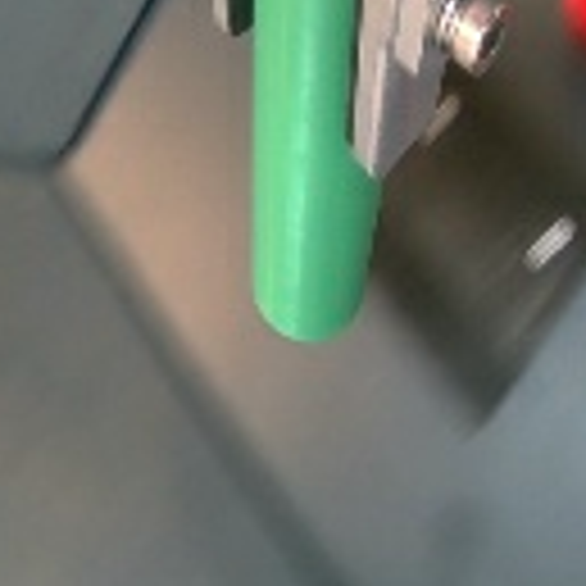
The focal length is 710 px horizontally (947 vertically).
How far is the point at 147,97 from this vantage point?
46.7 centimetres

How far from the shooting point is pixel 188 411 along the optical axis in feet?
1.458

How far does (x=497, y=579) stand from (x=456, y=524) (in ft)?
0.094

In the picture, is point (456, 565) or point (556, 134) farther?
point (456, 565)

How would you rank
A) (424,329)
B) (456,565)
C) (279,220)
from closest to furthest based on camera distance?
(279,220), (424,329), (456,565)

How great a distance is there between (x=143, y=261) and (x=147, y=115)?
0.073 meters

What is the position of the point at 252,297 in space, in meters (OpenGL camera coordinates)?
(-0.025, -0.001, -0.441)

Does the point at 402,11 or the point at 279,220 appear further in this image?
the point at 279,220

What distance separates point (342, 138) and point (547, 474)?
0.278 meters

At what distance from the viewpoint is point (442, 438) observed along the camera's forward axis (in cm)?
39.6

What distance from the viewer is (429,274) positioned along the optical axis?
1.259 feet

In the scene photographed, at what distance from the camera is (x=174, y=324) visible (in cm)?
46.3

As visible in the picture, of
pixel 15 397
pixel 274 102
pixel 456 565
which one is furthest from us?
pixel 15 397

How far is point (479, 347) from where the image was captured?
1.217 ft

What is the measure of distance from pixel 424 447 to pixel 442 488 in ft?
0.061

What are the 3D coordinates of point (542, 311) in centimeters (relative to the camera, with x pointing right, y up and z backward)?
(12.8, -0.6, -36.7)

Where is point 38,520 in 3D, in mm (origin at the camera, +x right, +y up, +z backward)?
(-142, -94, -405)

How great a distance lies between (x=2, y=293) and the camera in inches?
17.85

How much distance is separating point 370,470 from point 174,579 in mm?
118

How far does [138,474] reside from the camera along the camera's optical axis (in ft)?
1.390

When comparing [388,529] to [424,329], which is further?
[388,529]

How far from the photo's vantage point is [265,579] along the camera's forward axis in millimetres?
414

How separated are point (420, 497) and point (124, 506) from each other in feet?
0.548
